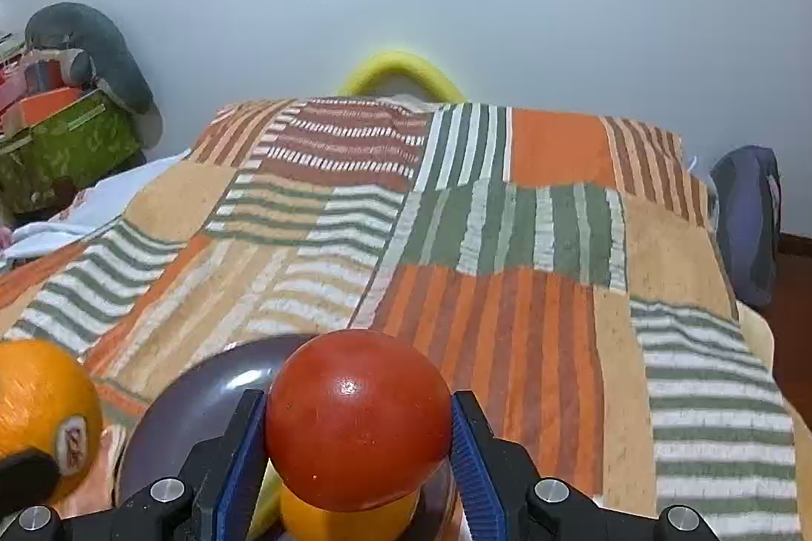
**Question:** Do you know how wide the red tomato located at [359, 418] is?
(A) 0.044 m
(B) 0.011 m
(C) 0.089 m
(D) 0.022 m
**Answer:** (A)

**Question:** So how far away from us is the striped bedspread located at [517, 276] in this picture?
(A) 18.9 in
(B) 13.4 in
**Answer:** (B)

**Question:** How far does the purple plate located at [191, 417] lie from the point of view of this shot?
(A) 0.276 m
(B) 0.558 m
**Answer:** (A)

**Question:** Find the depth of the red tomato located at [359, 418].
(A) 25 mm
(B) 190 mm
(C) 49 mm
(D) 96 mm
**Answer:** (D)

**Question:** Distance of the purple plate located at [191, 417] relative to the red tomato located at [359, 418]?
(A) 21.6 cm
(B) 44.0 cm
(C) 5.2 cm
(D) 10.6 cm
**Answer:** (A)

